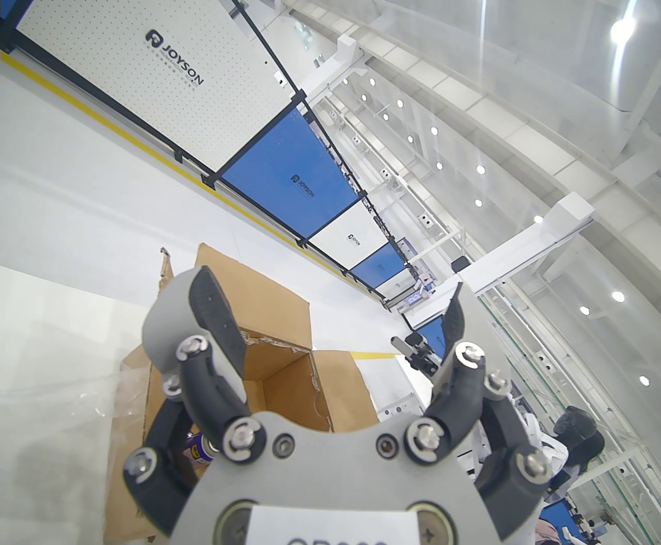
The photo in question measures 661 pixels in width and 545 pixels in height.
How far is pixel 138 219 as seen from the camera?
1331 mm

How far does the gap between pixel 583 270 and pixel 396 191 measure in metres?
6.04

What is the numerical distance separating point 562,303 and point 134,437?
34.143ft

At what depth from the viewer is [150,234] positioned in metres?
1.34

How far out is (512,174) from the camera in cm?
739.0

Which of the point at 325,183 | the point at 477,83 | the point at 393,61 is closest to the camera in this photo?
the point at 325,183

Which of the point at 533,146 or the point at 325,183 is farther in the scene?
the point at 533,146

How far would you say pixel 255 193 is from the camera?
256.7 cm

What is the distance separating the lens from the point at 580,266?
669.3 cm

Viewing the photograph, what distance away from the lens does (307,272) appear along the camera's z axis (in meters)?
3.17

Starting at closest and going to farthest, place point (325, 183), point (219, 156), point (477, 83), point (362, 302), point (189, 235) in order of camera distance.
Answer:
point (189, 235) → point (219, 156) → point (325, 183) → point (362, 302) → point (477, 83)

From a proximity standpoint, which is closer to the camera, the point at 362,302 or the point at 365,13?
the point at 362,302

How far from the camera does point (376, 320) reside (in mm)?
4926

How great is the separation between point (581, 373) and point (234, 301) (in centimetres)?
1068.4

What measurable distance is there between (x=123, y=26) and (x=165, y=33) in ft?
0.74

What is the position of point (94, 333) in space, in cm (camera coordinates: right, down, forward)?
(-38.1, 9.6, 36.4)

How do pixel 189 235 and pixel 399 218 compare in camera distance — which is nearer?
pixel 189 235

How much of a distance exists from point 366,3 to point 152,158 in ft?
33.48

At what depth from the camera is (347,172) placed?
2.87 meters

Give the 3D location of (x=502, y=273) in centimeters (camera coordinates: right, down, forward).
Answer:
(440.8, 3.7, 649.2)

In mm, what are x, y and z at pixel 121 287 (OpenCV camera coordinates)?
(-949, 65, 1037)

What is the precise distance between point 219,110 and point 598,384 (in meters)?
11.21

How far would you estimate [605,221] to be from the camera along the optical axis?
17.541 ft
